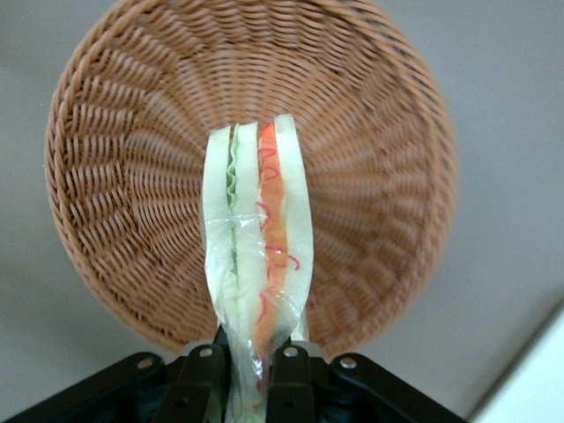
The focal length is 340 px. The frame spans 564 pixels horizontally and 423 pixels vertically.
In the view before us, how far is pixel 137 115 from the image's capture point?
27.7 centimetres

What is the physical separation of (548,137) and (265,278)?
26.2 cm

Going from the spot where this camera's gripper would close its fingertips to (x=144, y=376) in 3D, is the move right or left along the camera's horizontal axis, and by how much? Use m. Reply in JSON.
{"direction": "left", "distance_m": 0.030}

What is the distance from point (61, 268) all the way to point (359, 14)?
337mm

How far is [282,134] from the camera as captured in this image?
19.1 cm

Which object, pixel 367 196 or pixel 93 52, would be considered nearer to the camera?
pixel 93 52

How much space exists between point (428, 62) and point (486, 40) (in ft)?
0.143

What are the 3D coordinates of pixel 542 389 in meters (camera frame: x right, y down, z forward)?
(0.242, 0.162, 0.320)

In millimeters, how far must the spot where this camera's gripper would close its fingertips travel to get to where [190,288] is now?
162

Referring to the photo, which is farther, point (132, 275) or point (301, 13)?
point (132, 275)

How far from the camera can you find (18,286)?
0.338 m

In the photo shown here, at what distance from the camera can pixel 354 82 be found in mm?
252

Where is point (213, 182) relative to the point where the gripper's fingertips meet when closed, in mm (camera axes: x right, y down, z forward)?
(-24, -70, 13)

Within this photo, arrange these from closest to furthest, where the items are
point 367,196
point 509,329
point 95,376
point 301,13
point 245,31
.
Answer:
point 95,376 < point 301,13 < point 245,31 < point 367,196 < point 509,329

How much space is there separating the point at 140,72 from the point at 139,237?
13.5 centimetres

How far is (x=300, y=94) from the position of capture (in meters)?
0.260

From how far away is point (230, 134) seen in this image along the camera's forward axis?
196mm

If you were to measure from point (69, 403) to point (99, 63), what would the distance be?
0.218 m

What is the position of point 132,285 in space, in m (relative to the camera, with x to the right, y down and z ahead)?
(-0.127, 0.058, 0.285)

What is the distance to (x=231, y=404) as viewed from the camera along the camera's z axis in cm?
12.8

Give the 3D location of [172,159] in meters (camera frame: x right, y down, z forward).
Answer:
(-0.092, -0.047, 0.281)

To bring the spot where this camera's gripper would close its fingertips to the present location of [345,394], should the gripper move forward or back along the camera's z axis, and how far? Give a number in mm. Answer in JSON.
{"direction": "back", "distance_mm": 61}

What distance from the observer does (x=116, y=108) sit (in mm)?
262

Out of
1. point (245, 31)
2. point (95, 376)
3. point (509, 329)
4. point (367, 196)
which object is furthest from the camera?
point (509, 329)

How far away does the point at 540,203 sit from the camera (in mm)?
280

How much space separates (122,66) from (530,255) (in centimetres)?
35.8
